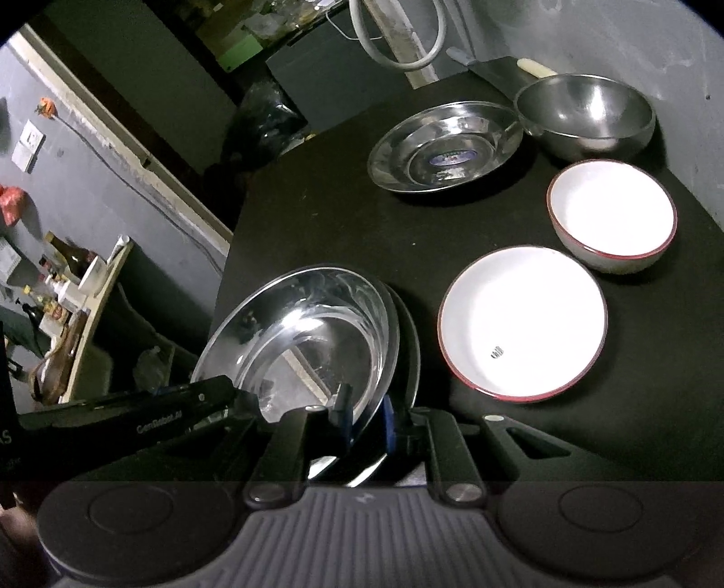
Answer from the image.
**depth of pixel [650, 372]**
The camera is 5.3 inches from pixel [650, 372].

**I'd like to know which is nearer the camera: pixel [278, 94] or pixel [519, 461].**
Pixel [519, 461] is the nearer one.

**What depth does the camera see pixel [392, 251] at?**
About 10.7 inches.

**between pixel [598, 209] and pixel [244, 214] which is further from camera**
My answer is pixel [244, 214].

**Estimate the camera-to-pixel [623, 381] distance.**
Close to 5.5 inches.

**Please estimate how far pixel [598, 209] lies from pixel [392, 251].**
About 6.4 inches, straight-line.

